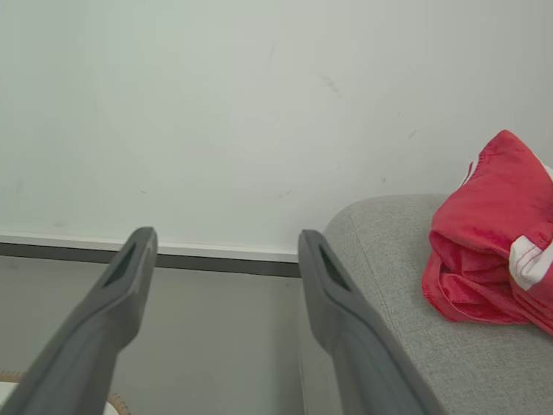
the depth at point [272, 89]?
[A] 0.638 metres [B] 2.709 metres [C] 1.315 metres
[A]
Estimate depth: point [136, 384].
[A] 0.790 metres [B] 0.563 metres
[B]
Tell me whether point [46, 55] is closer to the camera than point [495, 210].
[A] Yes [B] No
[B]
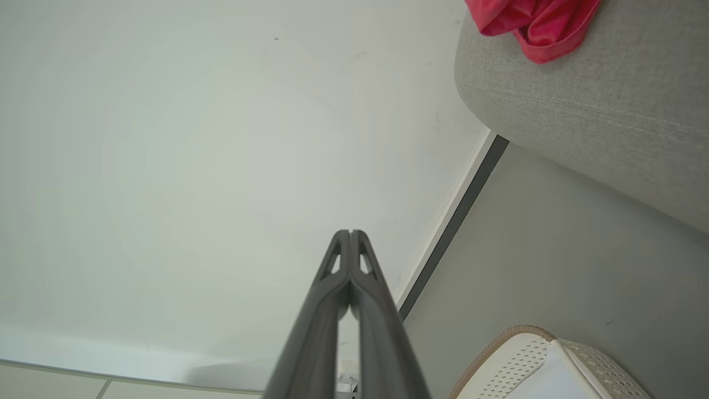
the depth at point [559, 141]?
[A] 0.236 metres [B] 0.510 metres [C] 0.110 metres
[A]
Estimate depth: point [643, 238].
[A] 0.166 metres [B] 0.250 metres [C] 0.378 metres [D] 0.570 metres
[C]
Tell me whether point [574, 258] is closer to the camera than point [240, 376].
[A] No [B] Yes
[B]
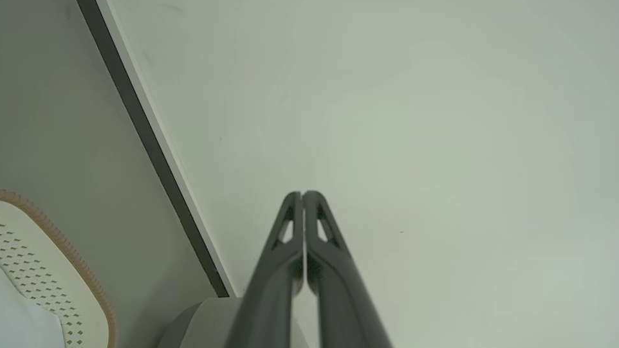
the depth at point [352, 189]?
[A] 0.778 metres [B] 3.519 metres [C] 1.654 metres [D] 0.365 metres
[A]
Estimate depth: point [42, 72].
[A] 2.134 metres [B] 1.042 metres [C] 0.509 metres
[C]
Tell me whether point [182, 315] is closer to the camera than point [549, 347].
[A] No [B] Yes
[B]
